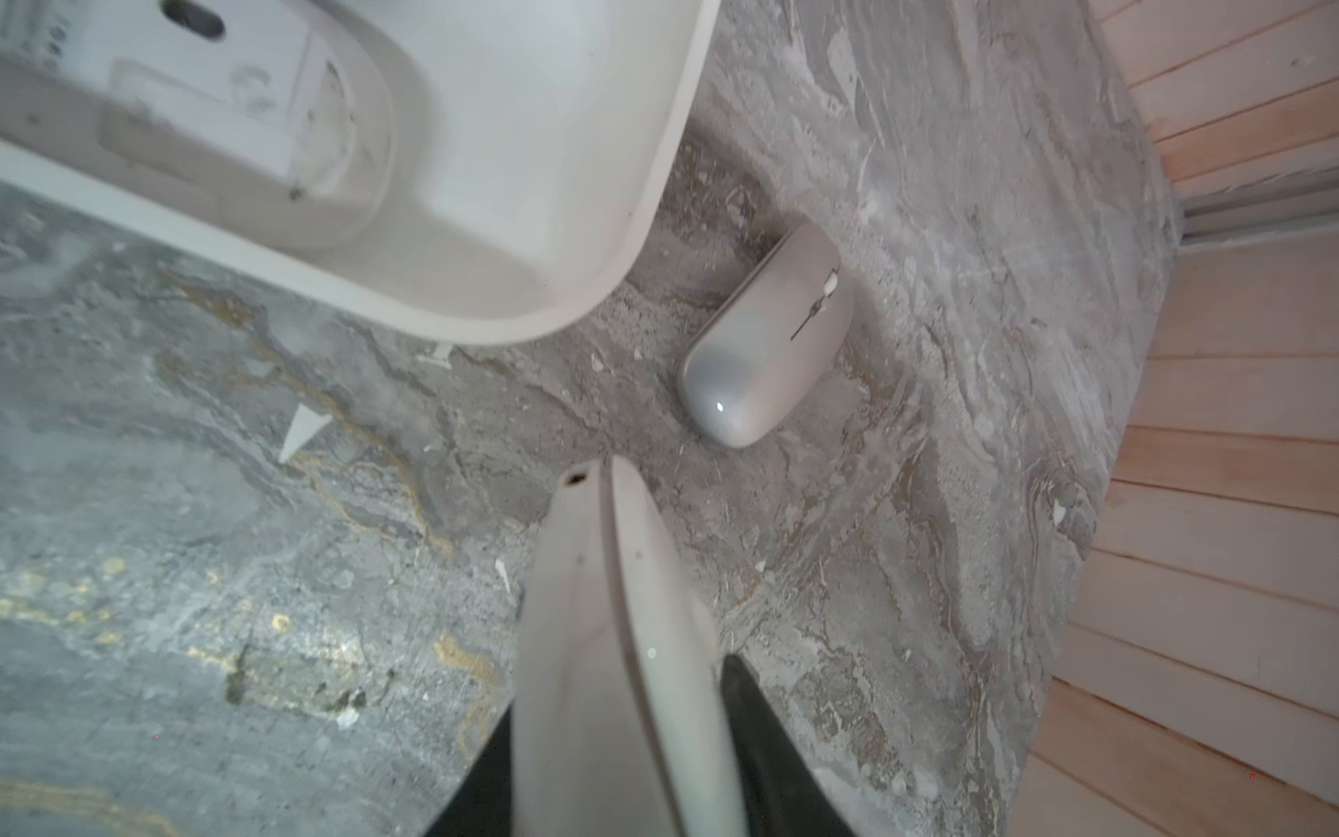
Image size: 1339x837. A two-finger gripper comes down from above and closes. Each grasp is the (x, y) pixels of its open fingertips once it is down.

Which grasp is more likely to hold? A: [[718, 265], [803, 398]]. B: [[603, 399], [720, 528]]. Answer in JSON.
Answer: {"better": "A", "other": "misses"}

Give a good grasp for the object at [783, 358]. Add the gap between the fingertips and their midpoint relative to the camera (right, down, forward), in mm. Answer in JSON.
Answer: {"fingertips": [[709, 262], [824, 381]], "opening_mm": 90, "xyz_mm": [63, -39, 229]}

